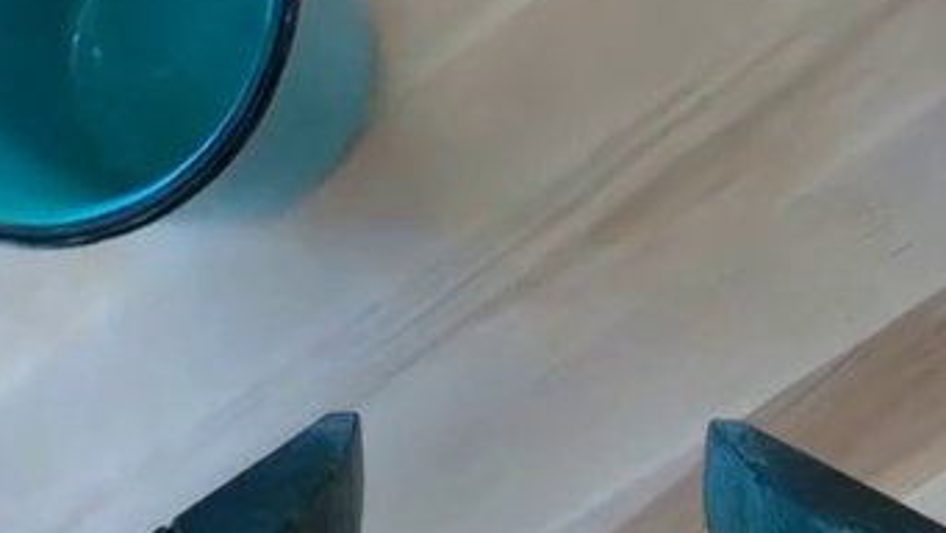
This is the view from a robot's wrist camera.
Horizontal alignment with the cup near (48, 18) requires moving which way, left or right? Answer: Left.
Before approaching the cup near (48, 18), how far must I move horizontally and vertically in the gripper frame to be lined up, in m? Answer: 0.130 m left, 0.047 m up.
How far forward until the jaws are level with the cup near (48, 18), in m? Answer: Approx. 0.172 m.
